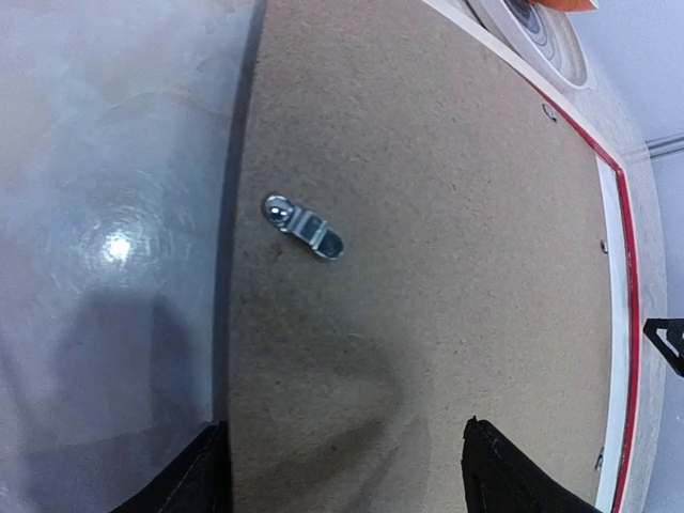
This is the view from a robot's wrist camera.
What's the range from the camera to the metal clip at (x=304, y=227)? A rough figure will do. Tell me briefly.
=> The distance from the camera to the metal clip at (x=304, y=227) is 4 inches.
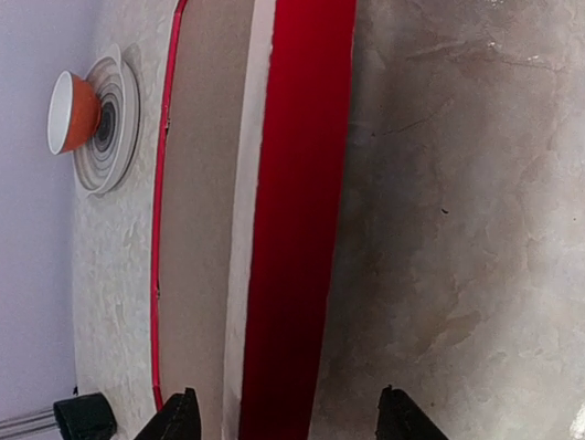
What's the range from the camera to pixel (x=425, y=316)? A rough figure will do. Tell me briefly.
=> The distance from the camera to pixel (x=425, y=316) is 9 inches.
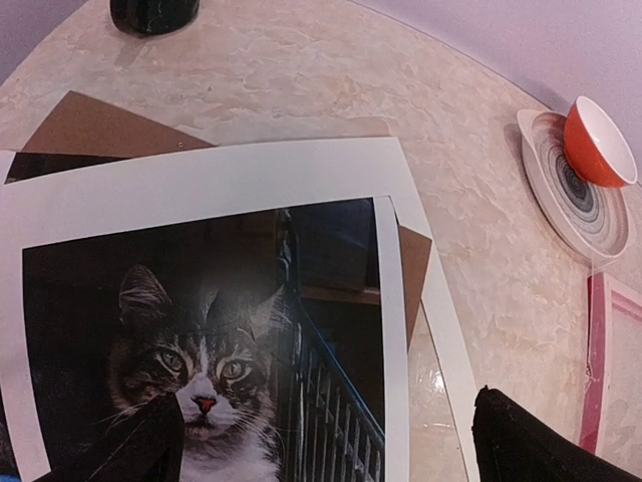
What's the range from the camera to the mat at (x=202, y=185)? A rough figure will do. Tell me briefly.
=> The distance from the camera to the mat at (x=202, y=185) is 9 inches.
